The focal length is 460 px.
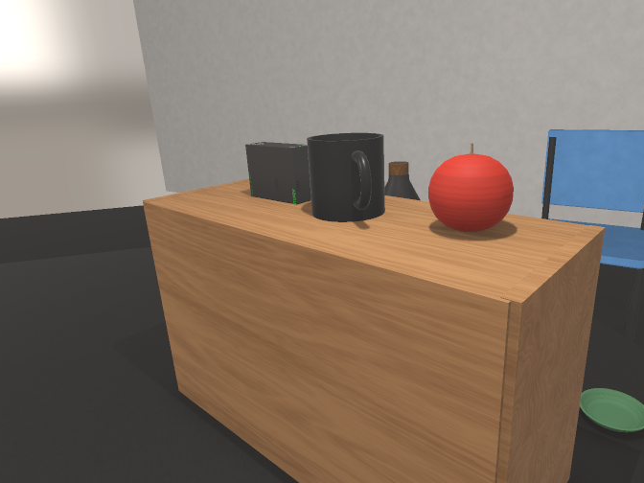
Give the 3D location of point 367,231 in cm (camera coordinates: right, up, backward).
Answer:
(4.3, 1.0, -42.8)

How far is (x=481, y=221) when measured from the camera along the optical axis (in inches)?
14.95

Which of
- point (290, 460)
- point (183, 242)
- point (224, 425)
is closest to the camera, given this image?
point (290, 460)

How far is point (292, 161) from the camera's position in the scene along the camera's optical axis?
52.9 cm

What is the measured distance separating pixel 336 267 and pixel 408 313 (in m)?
0.07

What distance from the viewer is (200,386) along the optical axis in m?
0.64

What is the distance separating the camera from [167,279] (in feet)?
2.03

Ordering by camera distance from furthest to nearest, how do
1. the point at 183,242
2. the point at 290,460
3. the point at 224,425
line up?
the point at 224,425
the point at 183,242
the point at 290,460

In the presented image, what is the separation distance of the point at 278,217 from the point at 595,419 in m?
0.46

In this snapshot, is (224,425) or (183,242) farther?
(224,425)

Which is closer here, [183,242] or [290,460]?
[290,460]

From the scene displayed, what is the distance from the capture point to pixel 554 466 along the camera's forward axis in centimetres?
41.9

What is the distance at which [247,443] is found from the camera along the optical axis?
58.3cm

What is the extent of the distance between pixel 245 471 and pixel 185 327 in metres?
0.20

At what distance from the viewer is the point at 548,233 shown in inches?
15.38

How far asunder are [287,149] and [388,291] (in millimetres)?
253

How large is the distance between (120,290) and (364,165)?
853mm

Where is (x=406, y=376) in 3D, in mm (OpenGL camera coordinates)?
(66, -105, -351)

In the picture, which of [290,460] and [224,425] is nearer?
[290,460]

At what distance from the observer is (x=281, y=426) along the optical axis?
51.2cm

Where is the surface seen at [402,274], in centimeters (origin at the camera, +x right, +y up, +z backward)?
(5.9, -2.4, -32.7)

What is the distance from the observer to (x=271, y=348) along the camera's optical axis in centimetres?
48.1

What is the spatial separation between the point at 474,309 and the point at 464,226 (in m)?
0.12
